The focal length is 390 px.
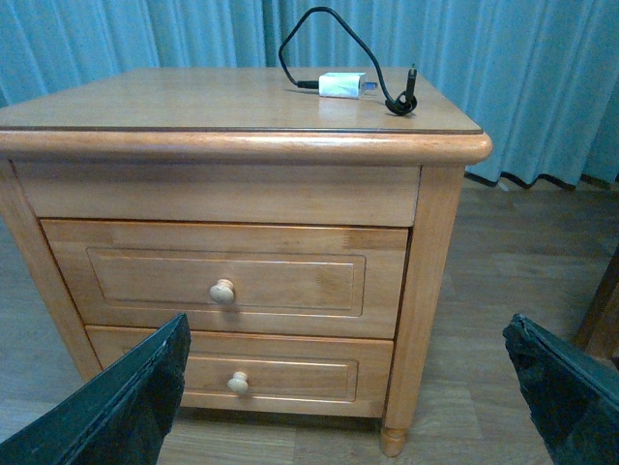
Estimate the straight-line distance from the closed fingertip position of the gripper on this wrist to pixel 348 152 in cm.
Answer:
23.0

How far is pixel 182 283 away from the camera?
412 millimetres

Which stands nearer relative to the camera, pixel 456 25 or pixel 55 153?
pixel 55 153

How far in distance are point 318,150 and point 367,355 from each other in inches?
10.11

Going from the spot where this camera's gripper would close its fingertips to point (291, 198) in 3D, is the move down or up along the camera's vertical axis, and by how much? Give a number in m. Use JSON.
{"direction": "up", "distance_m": 0.058}

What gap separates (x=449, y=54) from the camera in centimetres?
117.3

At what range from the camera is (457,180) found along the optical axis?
0.327 metres

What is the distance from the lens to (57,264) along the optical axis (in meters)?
0.414

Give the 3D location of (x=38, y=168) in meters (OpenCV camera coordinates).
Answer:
(-0.249, -0.063, 0.350)

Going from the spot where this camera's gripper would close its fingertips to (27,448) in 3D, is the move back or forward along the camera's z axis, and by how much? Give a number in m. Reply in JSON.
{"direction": "back", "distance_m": 0.043}

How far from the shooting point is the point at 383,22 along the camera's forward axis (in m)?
1.137

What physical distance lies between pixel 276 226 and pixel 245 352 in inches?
7.16

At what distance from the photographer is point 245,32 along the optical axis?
1097mm

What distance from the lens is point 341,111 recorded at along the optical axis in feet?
1.190

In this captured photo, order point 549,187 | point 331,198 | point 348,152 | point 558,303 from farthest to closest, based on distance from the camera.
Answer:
point 549,187 → point 558,303 → point 331,198 → point 348,152

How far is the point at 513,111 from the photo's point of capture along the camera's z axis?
4.053 ft

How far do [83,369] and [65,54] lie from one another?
1101 millimetres

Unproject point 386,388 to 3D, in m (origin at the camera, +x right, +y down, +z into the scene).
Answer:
(0.096, 0.191, 0.483)

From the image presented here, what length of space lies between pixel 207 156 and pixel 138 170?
7.2 cm

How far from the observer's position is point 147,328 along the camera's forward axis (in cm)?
45.4

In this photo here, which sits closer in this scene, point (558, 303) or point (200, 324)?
point (200, 324)

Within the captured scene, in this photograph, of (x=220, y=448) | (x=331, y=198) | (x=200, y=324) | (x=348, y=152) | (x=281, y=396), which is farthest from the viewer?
(x=220, y=448)

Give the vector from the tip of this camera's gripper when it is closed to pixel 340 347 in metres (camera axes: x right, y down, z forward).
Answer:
(0.028, 0.105, 0.345)

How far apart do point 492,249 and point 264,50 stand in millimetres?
858

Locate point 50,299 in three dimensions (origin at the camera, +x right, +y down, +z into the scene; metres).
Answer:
(-0.297, 0.072, 0.437)

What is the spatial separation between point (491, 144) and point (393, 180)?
82 millimetres

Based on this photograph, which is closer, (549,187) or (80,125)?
(80,125)
